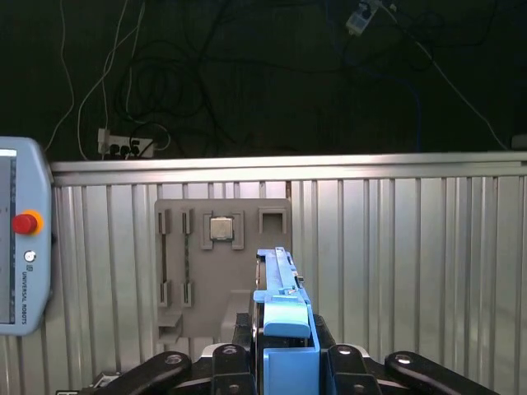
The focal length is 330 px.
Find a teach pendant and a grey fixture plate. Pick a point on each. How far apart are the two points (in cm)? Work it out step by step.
Teach pendant: at (20, 246), depth ≈ 47.5 cm
Grey fixture plate: at (177, 246), depth ≈ 49.5 cm
Difference across the image ≈ 22.7 cm
Depth difference = 49.5 - 47.5 = 2.0 cm
Total distance = √(difference across the image² + depth difference²) = √(22.7² + 2.0²) = 22.8 cm
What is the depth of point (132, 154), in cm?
133.0
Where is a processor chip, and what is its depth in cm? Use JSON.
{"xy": [220, 228], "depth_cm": 48.7}
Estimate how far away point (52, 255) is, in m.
0.512
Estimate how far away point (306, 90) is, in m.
1.322
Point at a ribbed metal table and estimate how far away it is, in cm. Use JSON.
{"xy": [411, 262], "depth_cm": 50.8}
